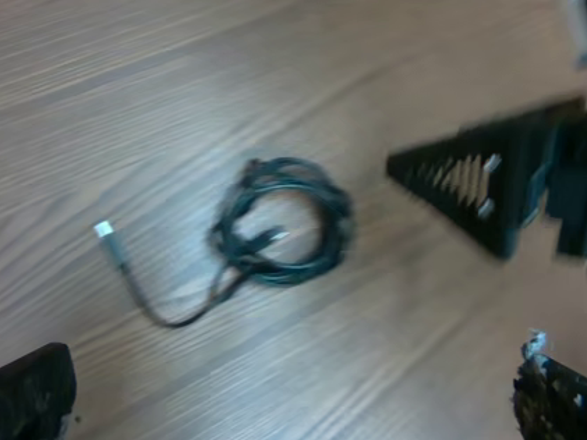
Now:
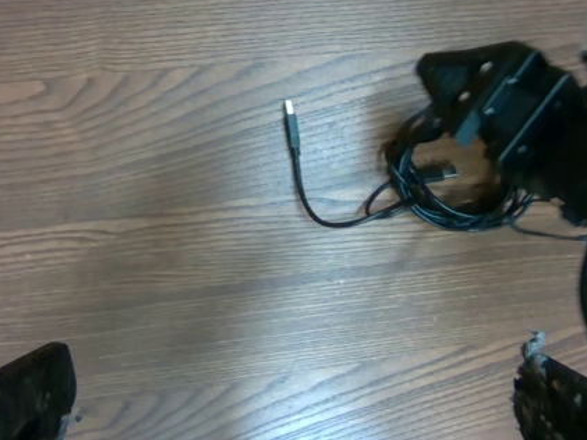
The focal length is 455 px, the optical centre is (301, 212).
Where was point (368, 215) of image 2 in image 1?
[214, 300]
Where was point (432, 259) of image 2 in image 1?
[293, 316]
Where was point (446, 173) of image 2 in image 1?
[275, 234]
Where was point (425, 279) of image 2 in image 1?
[295, 336]
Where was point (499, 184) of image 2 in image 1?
[325, 226]
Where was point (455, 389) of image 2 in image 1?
[362, 427]
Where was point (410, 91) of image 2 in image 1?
[218, 173]
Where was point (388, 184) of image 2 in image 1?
[228, 263]
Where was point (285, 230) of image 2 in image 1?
[142, 345]
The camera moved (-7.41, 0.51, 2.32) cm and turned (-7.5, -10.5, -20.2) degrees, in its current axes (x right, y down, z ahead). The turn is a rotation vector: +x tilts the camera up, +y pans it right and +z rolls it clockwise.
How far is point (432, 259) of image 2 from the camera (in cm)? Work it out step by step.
In image 1: (293, 316)
Lens distortion: small
Without the rotation = (293, 316) rotated by (7.5, 10.5, 20.2) degrees = (350, 262)
Disparity in x = 350 - 432 = -82 px
Pixels from centre = 350 - 301 = 49 px
Depth = (focal length × move right - pixels from centre × move ahead) / disparity = (455 × (-7.41) - 49 × 2.32) / (-82) = (-3371.55 - 113.68) / (-82) = -3485.23 / (-82) = 42.5 cm
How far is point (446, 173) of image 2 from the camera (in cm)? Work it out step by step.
In image 1: (275, 234)
Lens distortion: small
Without the rotation = (275, 234) rotated by (7.5, 10.5, 20.2) degrees = (362, 180)
Disparity in x = 362 - 446 = -84 px
Pixels from centre = 362 - 301 = 61 px
Depth = (focal length × move right - pixels from centre × move ahead) / disparity = (455 × (-7.41) - 61 × 2.32) / (-84) = (-3371.55 - 141.52) / (-84) = -3513.07 / (-84) = 41.8 cm
